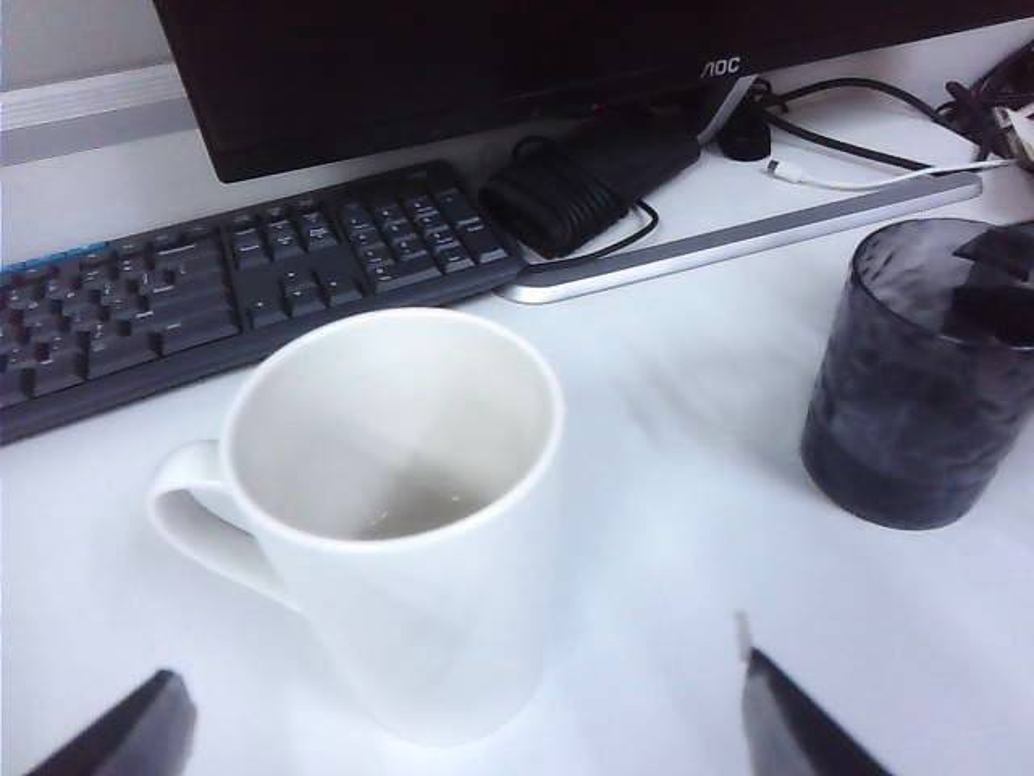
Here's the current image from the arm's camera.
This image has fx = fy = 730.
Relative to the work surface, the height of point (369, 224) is 2.7 cm.
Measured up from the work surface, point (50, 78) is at 10.7 cm.
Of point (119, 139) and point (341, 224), point (119, 139) is higher.
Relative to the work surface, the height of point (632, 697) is 0.0 cm.
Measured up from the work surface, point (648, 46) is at 10.9 cm.
